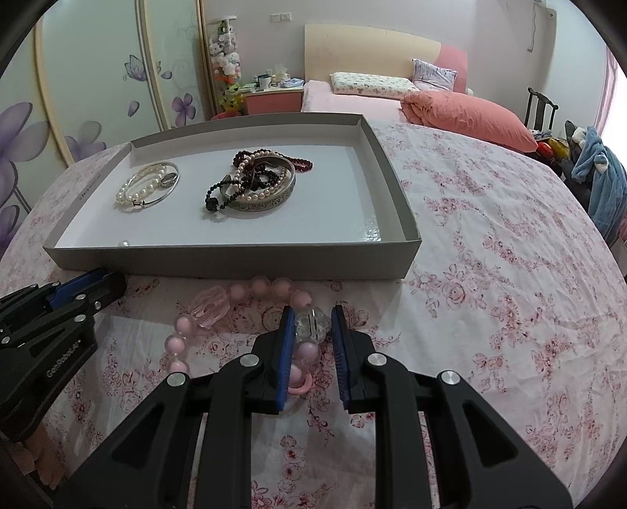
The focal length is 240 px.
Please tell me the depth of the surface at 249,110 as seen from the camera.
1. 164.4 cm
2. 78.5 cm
1
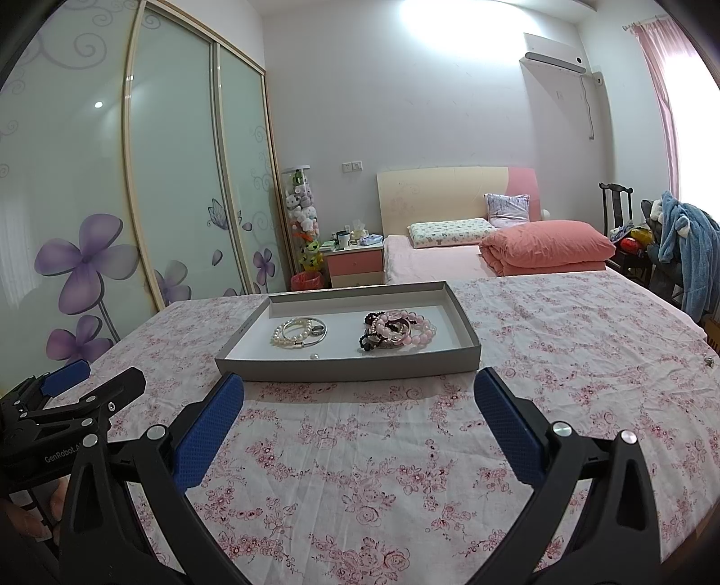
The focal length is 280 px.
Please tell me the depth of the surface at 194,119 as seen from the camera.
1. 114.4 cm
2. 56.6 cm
1
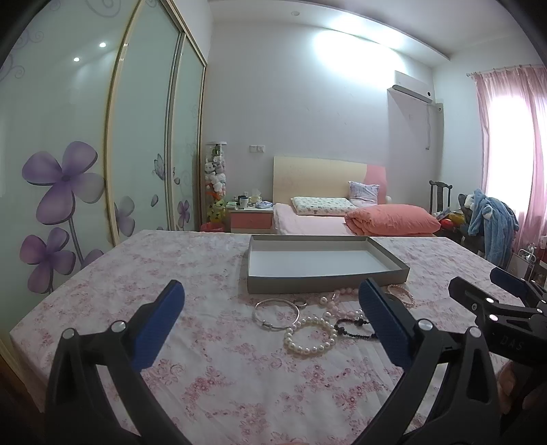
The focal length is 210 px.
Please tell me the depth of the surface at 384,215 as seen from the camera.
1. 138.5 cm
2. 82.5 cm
1
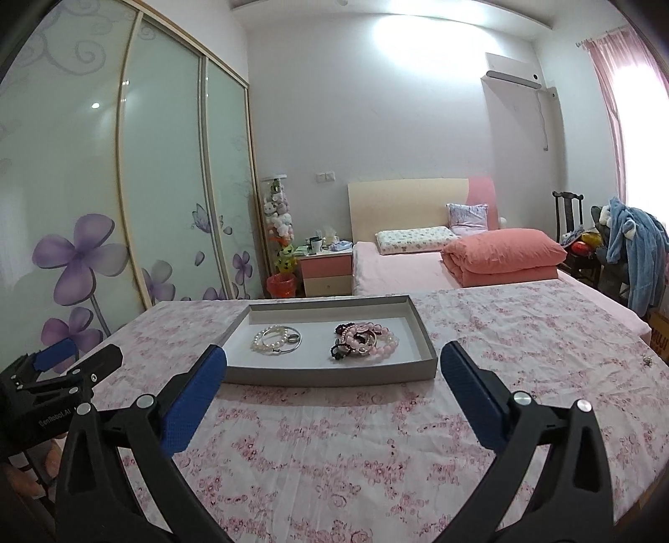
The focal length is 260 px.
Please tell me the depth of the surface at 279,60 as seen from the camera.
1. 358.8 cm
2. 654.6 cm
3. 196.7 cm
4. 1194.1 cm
3
